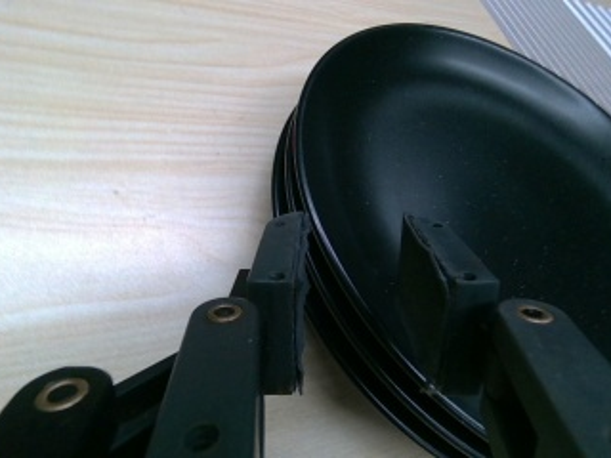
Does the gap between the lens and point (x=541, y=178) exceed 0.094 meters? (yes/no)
yes

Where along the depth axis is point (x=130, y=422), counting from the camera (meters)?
0.064 meters

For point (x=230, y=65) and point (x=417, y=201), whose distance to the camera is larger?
point (x=230, y=65)

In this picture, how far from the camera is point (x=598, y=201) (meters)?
0.213 meters

